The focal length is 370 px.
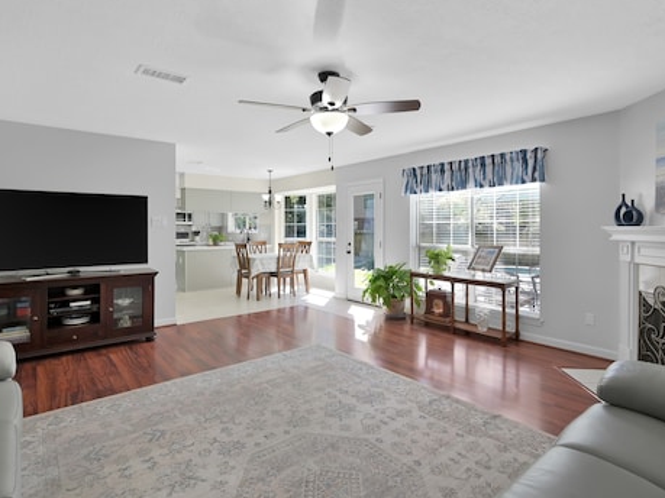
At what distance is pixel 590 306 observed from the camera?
12.6 ft

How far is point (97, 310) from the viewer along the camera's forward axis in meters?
3.98

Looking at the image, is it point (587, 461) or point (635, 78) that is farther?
point (635, 78)

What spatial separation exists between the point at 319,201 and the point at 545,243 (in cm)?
507

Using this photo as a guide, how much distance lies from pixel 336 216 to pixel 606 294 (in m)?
4.06

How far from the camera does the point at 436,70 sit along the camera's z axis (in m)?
2.58

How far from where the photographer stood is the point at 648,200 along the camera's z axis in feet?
10.6

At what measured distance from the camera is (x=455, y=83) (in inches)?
111

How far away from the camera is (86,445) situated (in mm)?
2199

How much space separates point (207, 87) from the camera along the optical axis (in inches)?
112

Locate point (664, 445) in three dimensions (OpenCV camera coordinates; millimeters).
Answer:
(1207, 711, 1432)

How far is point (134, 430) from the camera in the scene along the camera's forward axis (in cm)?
236

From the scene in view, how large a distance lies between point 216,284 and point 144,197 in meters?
3.55

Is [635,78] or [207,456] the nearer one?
[207,456]

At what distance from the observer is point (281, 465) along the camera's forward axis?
2.05 meters

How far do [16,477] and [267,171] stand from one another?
6.50 meters

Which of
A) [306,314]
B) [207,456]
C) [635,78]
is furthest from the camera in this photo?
[306,314]

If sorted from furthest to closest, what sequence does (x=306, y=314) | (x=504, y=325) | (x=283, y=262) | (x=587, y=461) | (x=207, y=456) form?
(x=283, y=262) > (x=306, y=314) > (x=504, y=325) > (x=207, y=456) > (x=587, y=461)

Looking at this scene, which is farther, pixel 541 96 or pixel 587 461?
pixel 541 96

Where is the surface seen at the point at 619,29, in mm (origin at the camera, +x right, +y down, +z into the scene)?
(1593, -1226, 2051)

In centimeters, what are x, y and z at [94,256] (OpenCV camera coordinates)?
(-267, 8, 413)

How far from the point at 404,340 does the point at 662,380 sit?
9.02 ft

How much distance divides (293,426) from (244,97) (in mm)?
2541
